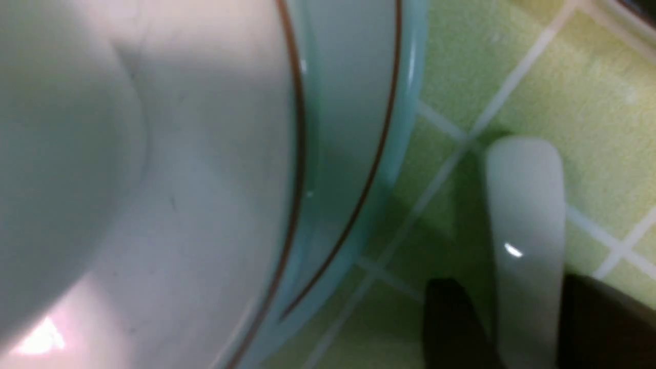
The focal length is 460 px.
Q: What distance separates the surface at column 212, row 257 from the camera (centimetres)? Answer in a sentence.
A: The surface at column 212, row 257 is at a depth of 11.3 cm.
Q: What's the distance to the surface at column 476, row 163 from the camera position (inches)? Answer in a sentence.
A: The range from the camera to the surface at column 476, row 163 is 4.5 in.
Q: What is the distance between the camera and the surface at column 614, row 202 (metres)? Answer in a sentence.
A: The camera is separated from the surface at column 614, row 202 by 0.114 m.
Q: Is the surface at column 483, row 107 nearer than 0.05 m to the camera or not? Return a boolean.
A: false
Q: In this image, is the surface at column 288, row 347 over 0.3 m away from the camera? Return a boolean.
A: false
